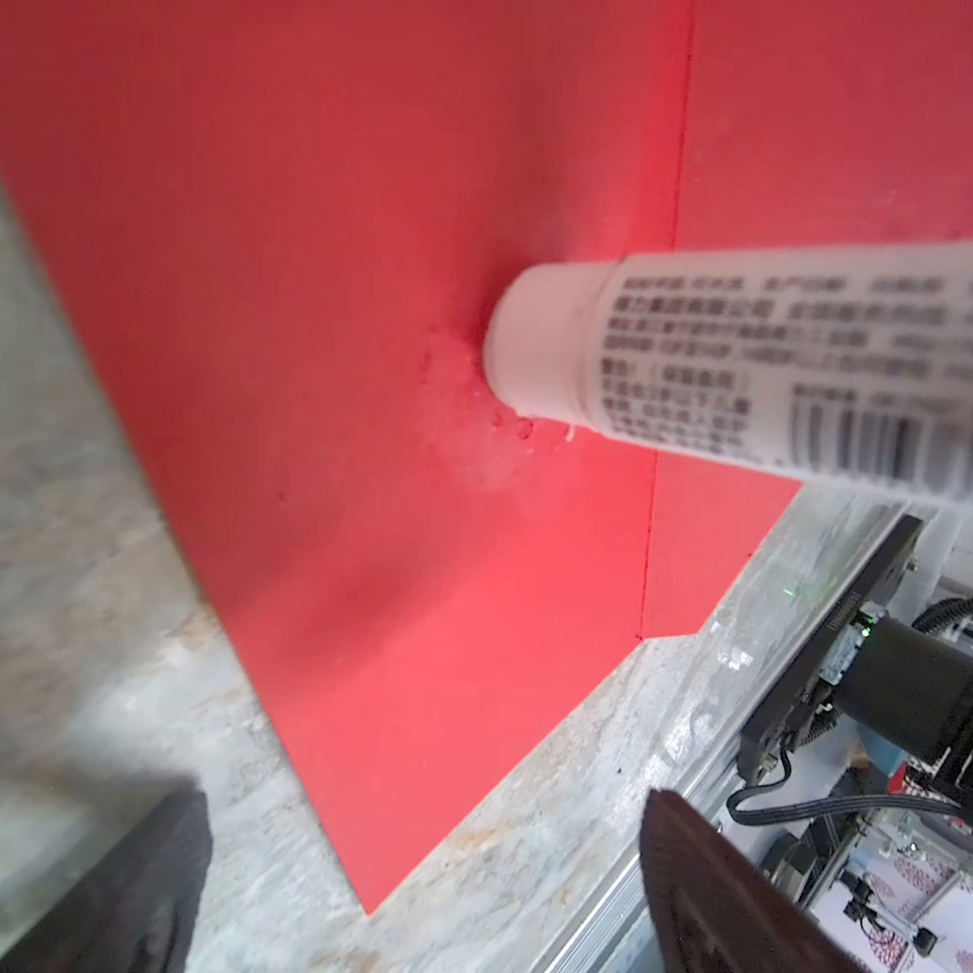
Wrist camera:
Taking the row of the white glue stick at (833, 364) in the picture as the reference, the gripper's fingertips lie below it.
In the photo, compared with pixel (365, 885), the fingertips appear higher.
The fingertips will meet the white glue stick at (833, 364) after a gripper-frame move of 4 centimeters right, 7 centimeters up and 1 centimeter back.
